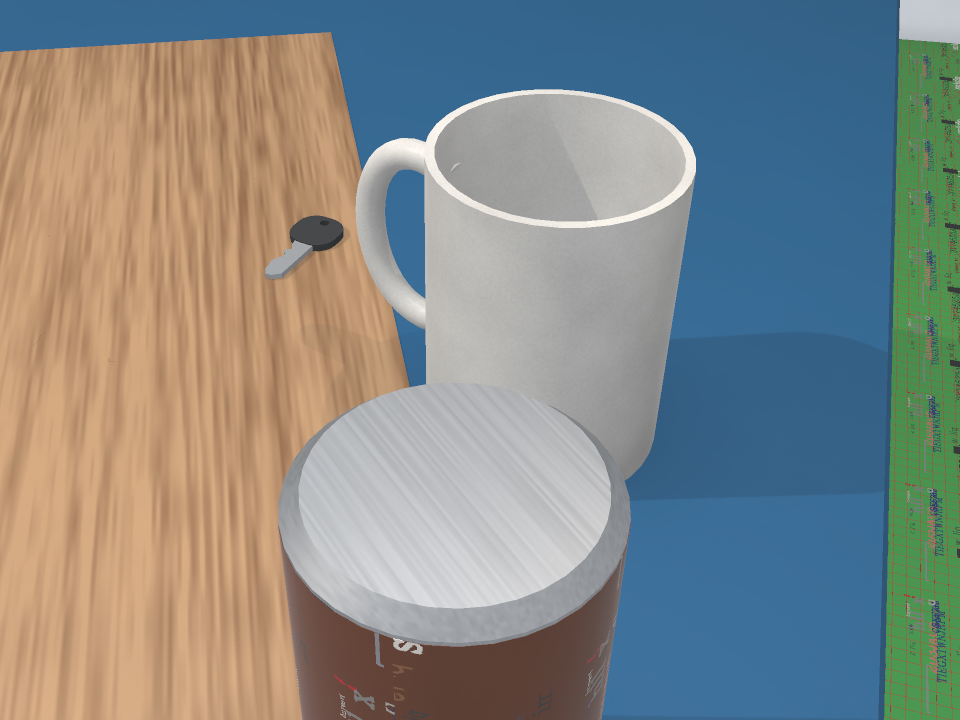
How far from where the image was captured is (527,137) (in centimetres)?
38.9

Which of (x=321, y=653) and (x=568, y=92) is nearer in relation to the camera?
(x=321, y=653)

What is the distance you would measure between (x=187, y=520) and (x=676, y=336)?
19.3 cm

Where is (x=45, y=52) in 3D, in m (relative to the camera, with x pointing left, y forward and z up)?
(0.227, 0.628, 0.160)

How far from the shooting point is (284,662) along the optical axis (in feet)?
1.111

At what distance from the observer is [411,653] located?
8.04 inches

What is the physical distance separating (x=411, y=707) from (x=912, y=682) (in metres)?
1.316

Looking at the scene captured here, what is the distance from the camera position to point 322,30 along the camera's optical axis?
2.156ft

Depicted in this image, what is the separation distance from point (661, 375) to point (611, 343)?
41 mm

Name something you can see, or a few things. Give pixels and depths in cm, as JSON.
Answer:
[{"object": "key", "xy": [306, 242], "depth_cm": 49.3}]

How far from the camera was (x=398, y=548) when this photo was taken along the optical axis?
212mm

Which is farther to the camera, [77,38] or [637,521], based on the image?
[77,38]

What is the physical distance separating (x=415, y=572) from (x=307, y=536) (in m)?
0.021

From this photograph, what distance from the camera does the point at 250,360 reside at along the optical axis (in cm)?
44.0

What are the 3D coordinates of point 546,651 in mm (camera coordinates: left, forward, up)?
(-12, 210, -51)

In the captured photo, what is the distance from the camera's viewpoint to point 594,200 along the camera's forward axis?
0.401 m

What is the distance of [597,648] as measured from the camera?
22.5cm

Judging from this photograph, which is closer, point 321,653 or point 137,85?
point 321,653
